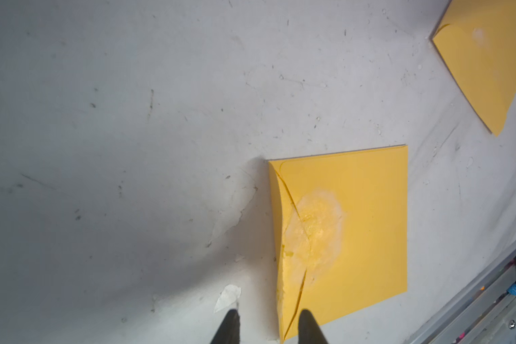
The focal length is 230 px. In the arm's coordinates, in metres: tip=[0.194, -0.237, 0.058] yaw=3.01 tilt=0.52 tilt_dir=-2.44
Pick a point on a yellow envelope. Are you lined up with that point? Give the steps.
Yellow envelope: at (489, 33)
Spot straight below the gripper: (246, 277)
Offset right in the picture ~ 0.203 m
Offset up in the picture ~ 0.162 m
Picture right, in the arm's axes = (cos(yaw), sin(yaw)) = (cos(3.01), sin(3.01)) = (-0.991, 0.131)
Picture up, in the arm's axes = (-sin(yaw), cos(yaw)) = (-0.131, -0.991)
Move = offset right * picture right + offset up * picture up = 0.203 * (-0.991, 0.131) + 0.162 * (-0.131, -0.991) = (-0.222, -0.134) m
Goal = tip + move = (0.194, -0.237) + (-0.222, -0.134) = (-0.028, -0.371) m
Distance to move = sqrt((-0.222)**2 + (-0.134)**2) = 0.259 m
Lined up (within 0.02 m)? 0.259 >= 0.02, so no
